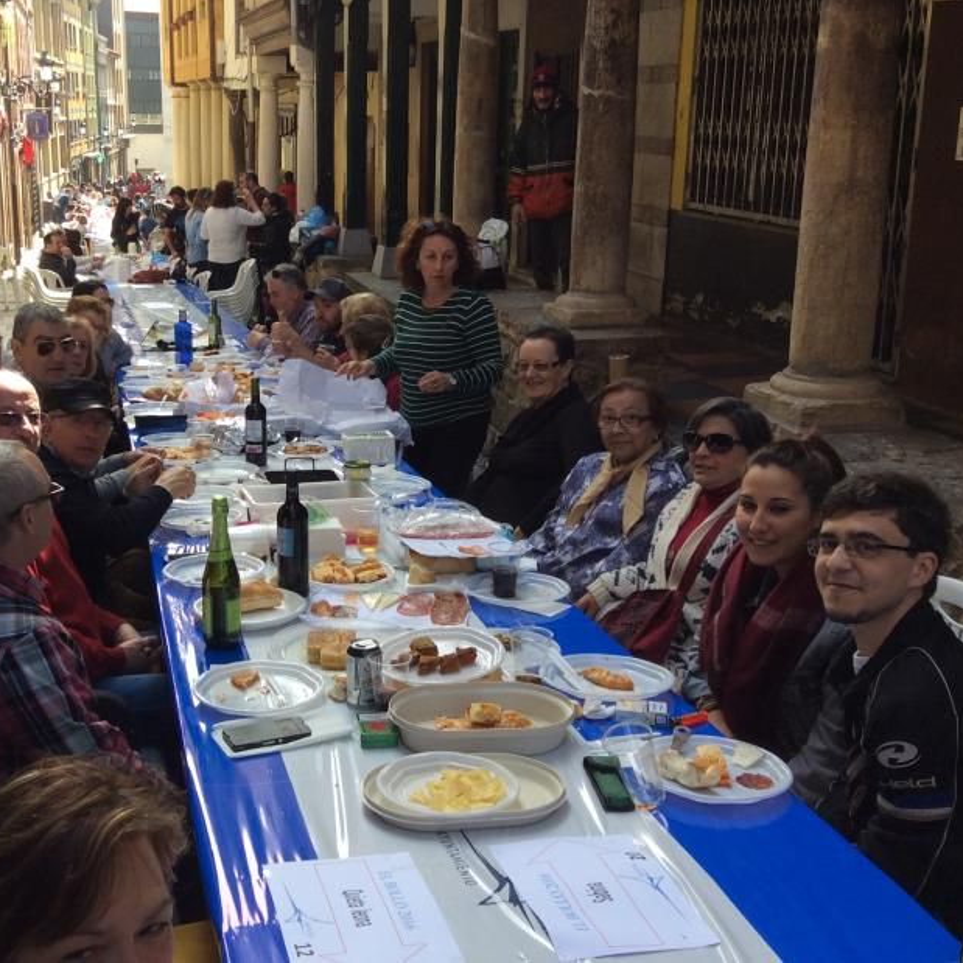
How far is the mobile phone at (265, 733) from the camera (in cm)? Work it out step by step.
Edge pixels: (222, 739), (308, 725)
Real size across the line of sight ≈ 17.8 cm
Apparent size = √((308 - 222)² + (739 - 725)²) = 87 px
Focal length ≈ 1250 px
Depth = focal length × real size / apparent size = 1250 × 17.8 / 87 = 255.7 cm
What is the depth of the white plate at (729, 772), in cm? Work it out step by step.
Edge pixels: (658, 766), (792, 774)
Real size across the line of sight ≈ 24.5 cm
Apparent size = √((792 - 658)² + (774 - 766)²) = 134 px
Depth = focal length × real size / apparent size = 1250 × 24.5 / 134 = 228.5 cm
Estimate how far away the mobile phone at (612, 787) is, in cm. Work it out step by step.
Edge pixels: (598, 754), (620, 813)
Real size across the line of sight ≈ 11.5 cm
Apparent size = √((620 - 598)² + (813 - 754)²) = 63 px
Depth = focal length × real size / apparent size = 1250 × 11.5 / 63 = 228.2 cm
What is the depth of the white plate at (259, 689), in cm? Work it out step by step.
Edge pixels: (192, 691), (325, 684)
Real size across the line of sight ≈ 29.3 cm
Apparent size = √((325 - 192)² + (691 - 684)²) = 133 px
Depth = focal length × real size / apparent size = 1250 × 29.3 / 133 = 275.4 cm
